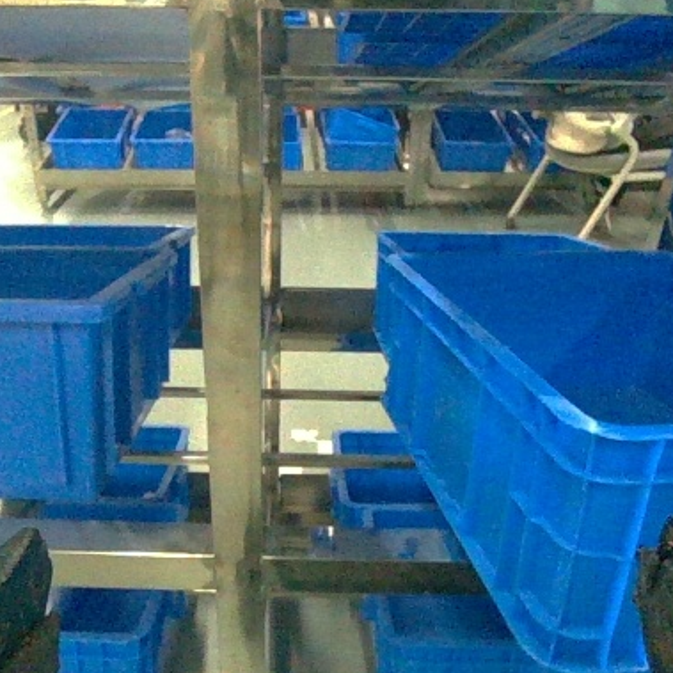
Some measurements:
Operator: What's the horizontal offset of the blue tray at [551, 407] from the tool tip in this view?
Robot: Right by 12.8 cm.
Operator: By how much should the gripper move forward to bring its tips level with the blue tray at [551, 407]?
Robot: 23.9 cm.
